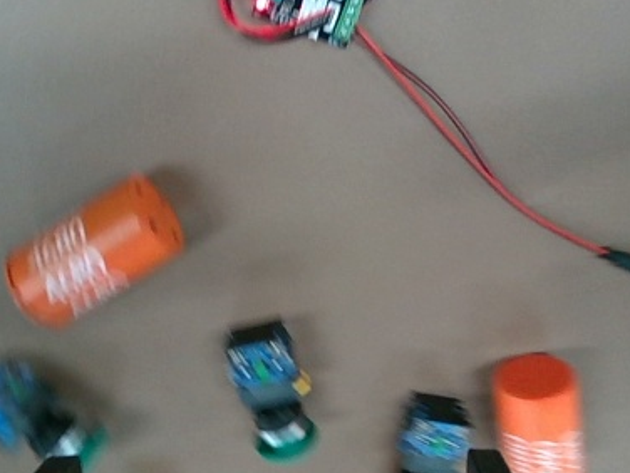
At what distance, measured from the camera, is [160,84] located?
0.327 meters

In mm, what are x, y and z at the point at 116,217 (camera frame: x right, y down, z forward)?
(-96, -9, 314)

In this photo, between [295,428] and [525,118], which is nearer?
[525,118]

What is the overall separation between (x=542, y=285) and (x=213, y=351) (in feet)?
0.652

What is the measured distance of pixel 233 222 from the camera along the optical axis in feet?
1.179

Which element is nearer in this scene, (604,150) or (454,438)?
(604,150)

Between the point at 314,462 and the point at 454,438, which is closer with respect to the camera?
the point at 454,438

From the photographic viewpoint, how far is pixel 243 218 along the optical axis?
14.11 inches

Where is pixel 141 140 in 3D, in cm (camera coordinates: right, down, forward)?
(-9.0, -5.0, 33.8)

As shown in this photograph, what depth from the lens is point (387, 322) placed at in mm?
388

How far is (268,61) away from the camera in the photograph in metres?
0.324

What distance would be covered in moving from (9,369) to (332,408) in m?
0.194

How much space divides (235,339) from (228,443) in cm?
8.9

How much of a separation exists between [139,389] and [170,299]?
67 millimetres

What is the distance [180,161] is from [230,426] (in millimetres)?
176

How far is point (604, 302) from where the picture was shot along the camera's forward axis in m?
0.386

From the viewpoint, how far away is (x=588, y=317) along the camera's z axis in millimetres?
391

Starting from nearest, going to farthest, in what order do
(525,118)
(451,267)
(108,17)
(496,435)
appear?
(108,17) < (525,118) < (451,267) < (496,435)

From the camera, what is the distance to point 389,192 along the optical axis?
354 mm

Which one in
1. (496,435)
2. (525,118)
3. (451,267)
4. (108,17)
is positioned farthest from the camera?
(496,435)

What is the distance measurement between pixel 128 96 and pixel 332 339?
0.181 meters

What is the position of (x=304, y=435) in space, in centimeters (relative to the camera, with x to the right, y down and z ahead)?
(-0.6, 11.7, 38.7)

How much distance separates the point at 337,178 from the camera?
350 millimetres
